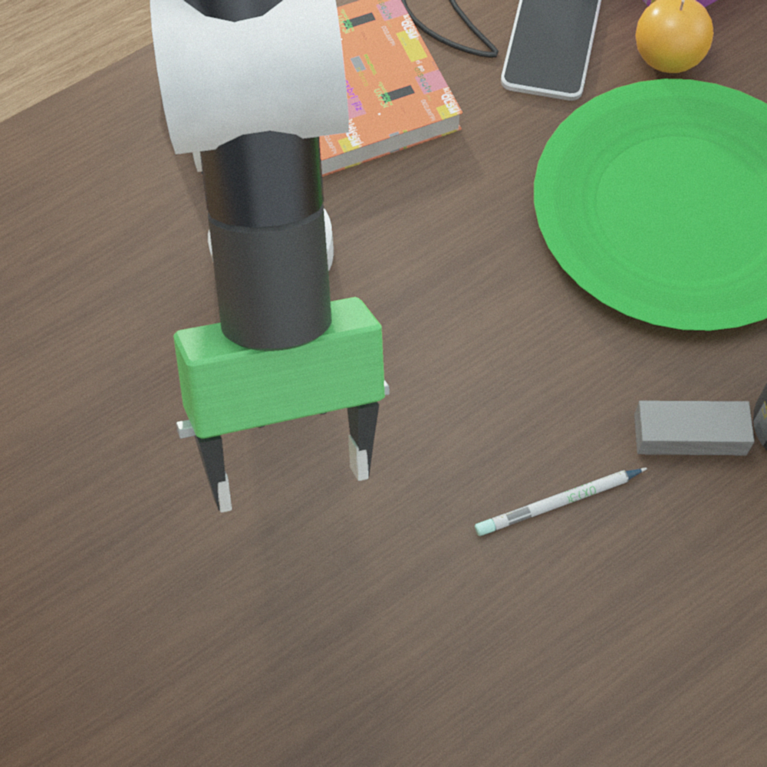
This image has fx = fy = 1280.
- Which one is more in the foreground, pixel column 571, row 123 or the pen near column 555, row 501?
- The pen near column 555, row 501
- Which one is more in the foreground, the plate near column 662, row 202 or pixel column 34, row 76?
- The plate near column 662, row 202
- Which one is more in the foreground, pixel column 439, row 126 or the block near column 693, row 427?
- The block near column 693, row 427
